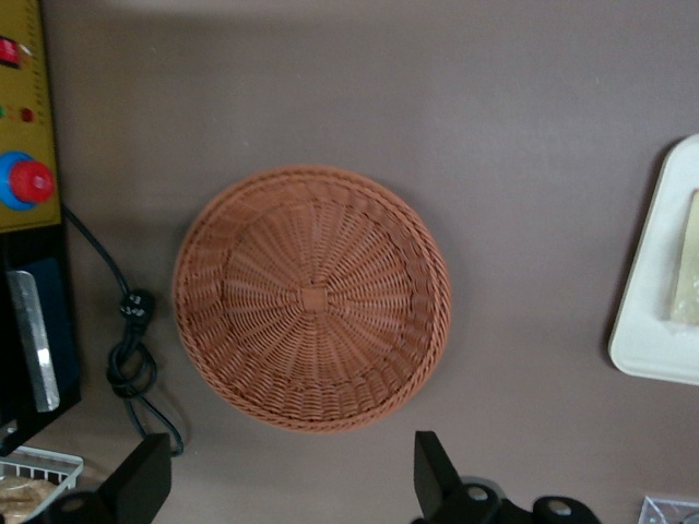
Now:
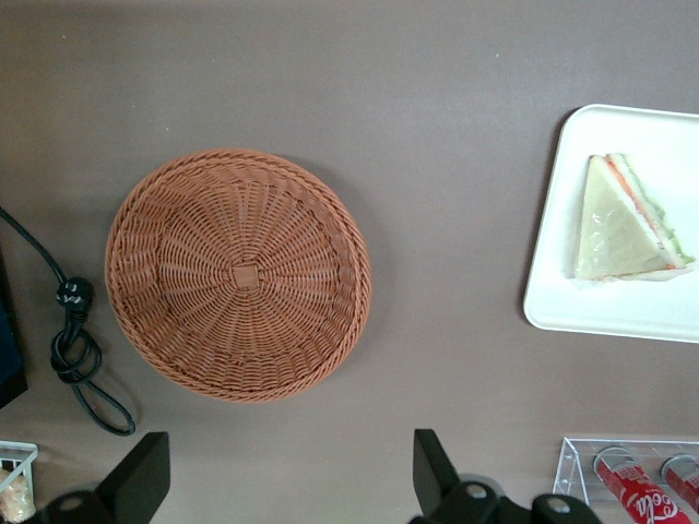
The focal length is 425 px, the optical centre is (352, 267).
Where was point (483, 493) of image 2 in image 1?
on the gripper
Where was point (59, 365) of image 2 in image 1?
[115, 378]
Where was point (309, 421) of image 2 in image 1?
[365, 456]
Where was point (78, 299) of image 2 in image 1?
[141, 312]
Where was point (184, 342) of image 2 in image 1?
[243, 363]
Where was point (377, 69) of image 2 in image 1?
[467, 90]
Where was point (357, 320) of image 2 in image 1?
[432, 352]
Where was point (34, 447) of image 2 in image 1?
[80, 460]
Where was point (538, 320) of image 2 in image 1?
[625, 364]
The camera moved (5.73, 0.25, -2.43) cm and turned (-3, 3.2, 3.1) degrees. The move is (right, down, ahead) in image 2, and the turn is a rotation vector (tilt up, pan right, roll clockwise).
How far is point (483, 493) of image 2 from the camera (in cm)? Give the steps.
Same point in image 1: it moves with the camera, so can't triangulate
Depth: about 10.2 cm
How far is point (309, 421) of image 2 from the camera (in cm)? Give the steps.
Same point in image 1: (365, 456)
Lens distortion: small
Without the rotation = (365, 456) rotated by (3, -3.2, -3.1) degrees = (351, 429)
Parallax in x = 351 - 309 = 42 px
Pixels from centre = 351 - 352 = -1 px
Depth = (focal length * move right - pixels from centre * move ahead) / parallax = (425 * 5.73 - (-1) * (-2.43)) / 42 = (2435.25 - 2.43) / 42 = 2432.82 / 42 = 57.9 cm
